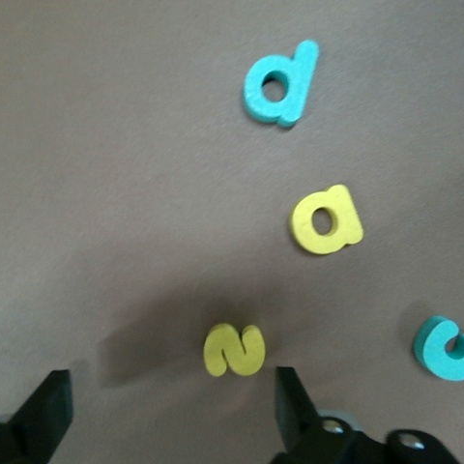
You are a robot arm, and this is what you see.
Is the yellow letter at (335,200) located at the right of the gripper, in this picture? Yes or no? Yes
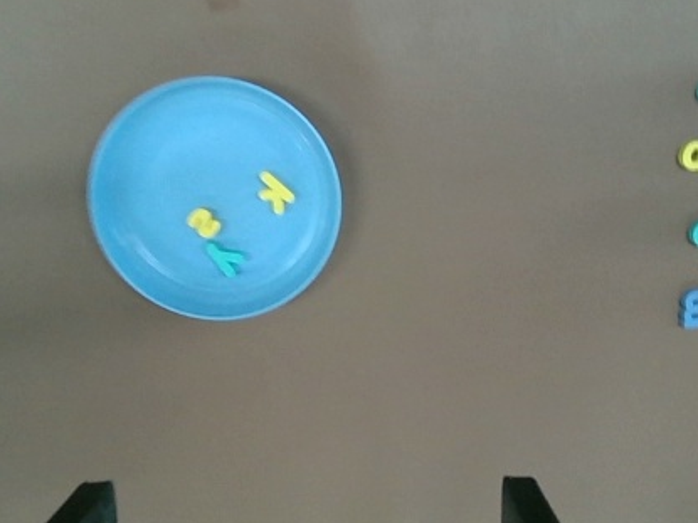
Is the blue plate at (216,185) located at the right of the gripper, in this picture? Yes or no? No
